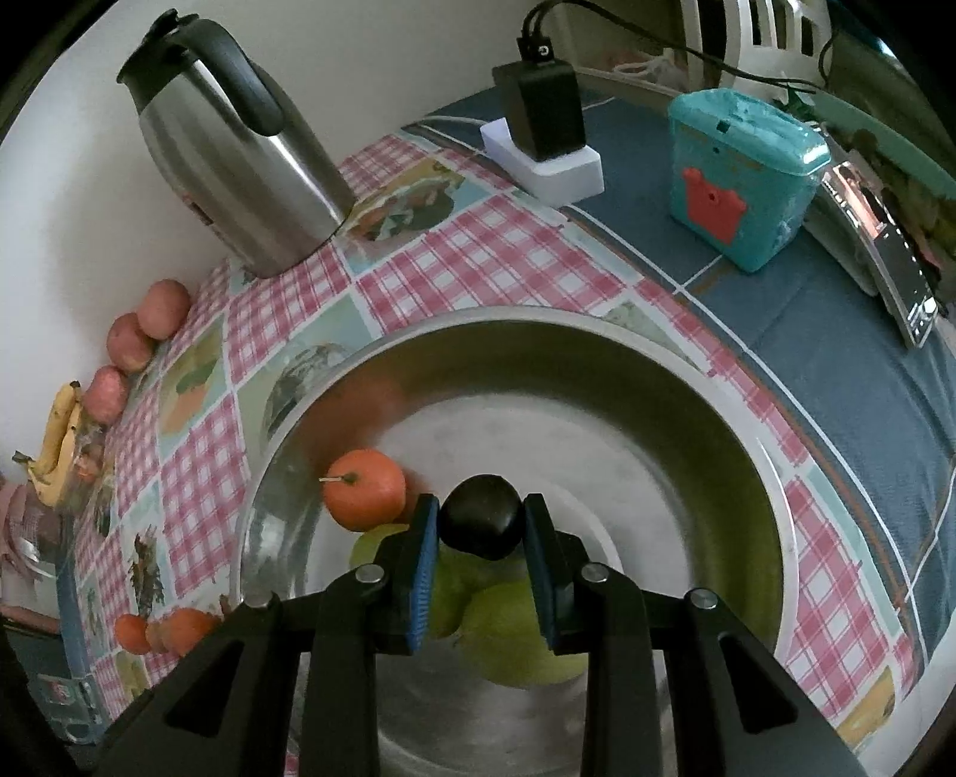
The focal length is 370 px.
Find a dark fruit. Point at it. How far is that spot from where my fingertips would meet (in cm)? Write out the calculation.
Where the fingertips would meet: pixel (479, 512), depth ≈ 12.9 cm
Dark fruit: pixel (481, 516), depth ≈ 11.1 cm
Ahead = object depth - fingertip depth = 11.1 - 12.9 = -1.8 cm
Right of the fingertips ≈ 0.0 cm
Down from the fingertips ≈ -0.4 cm
Total distance = √(ahead² + right² + down²) = √((-1.8)² + 0.0² + (-0.4)²) = 1.8 cm
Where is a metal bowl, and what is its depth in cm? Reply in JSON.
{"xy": [771, 495], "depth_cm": 8.8}
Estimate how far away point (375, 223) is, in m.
0.255
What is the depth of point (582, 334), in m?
0.133
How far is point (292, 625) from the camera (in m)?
0.064
